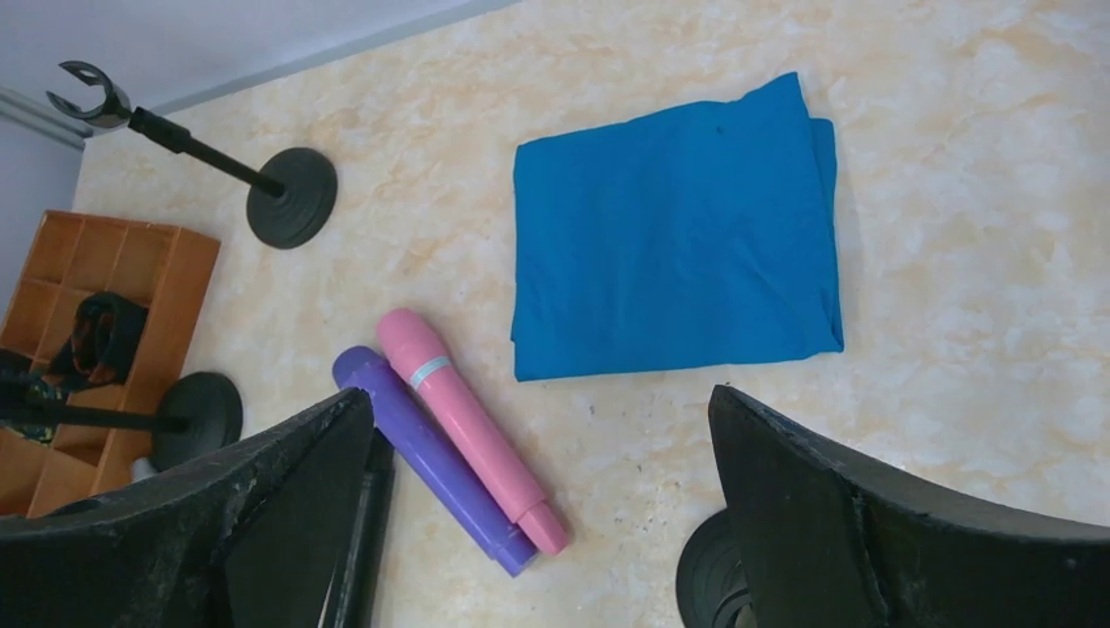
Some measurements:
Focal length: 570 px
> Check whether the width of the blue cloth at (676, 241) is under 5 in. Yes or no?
no
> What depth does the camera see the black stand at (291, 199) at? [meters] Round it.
Maybe 0.58 m.
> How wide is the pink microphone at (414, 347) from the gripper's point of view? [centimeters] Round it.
Probably around 3 cm.
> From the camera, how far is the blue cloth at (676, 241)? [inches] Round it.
It's roughly 17 in from the lens.
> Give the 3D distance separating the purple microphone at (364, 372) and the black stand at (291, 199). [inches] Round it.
Roughly 9 in in a straight line.
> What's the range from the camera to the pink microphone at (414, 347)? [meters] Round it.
It's 0.46 m away.
